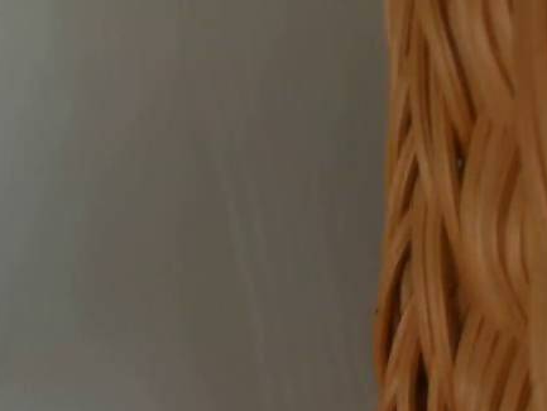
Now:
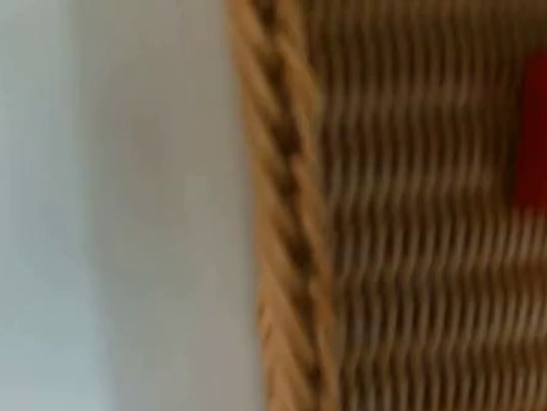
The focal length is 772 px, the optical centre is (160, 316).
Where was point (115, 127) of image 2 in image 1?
[49, 187]
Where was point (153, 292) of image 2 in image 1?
out of view
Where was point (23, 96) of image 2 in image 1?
out of view
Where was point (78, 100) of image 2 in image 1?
out of view
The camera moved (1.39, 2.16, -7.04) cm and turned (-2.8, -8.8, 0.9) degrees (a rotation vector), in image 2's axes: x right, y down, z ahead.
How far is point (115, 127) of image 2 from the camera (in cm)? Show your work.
In image 1: (49, 187)
Lens distortion: small
Without the rotation = (49, 187) rotated by (2.8, 8.8, -0.9) degrees = (166, 150)
Shift in x = 166 − 115 = 51 px
Pixels from centre = 166 − 160 = 6 px
Depth = (focal length × move right − pixels from centre × move ahead) / shift = (772 × 1.39 − 6 × (-7.04)) / 51 = (1073.08 − (-42.24)) / 51 = 1115.32 / 51 = 21.9 cm
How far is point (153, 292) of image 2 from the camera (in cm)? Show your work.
In image 1: out of view, so can't triangulate
Depth ≈ 22.7 cm
